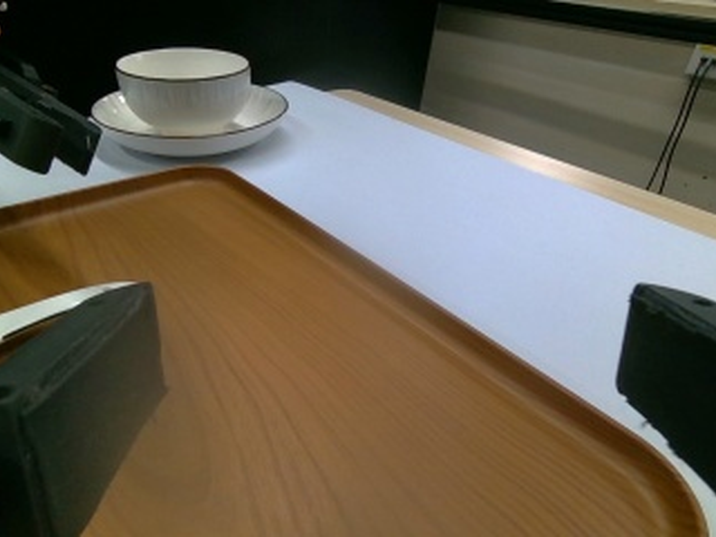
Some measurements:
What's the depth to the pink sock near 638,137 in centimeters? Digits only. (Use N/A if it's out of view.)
N/A
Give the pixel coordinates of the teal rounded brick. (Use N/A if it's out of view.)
N/A
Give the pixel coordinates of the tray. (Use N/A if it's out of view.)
300,336
